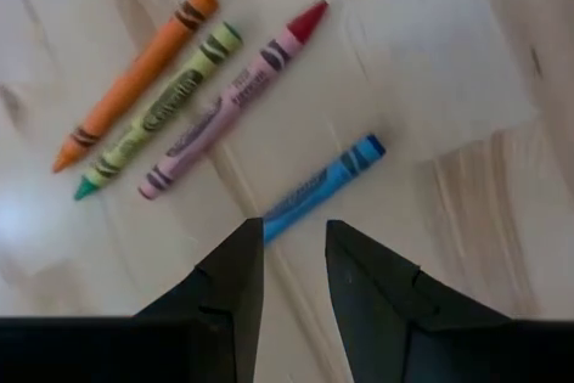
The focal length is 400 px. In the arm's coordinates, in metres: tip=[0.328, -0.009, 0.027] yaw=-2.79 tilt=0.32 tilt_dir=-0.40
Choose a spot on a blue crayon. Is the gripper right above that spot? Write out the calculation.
Blue crayon: at (320, 186)
Where the gripper would land: (309, 213)
Offset right in the image: about 0.004 m
Offset up in the image: about 0.009 m
Image right, in the arm's axes = (cos(yaw), sin(yaw)) = (cos(-2.79), sin(-2.79)) = (-0.939, -0.344)
Image up, in the arm's axes = (-sin(yaw), cos(yaw)) = (0.344, -0.939)
Move = offset right * image right + offset up * image up = 0.004 * (-0.939, -0.344) + 0.009 * (0.344, -0.939) = (-0.001, -0.010) m
Goal = tip + move = (0.328, -0.009) + (-0.001, -0.010) = (0.327, -0.019) m
Distance to move = sqrt((-0.001)^2 + (-0.010)^2) = 0.010 m
Lined up (within 0.02 m)? 0.010 < 0.02, so yes
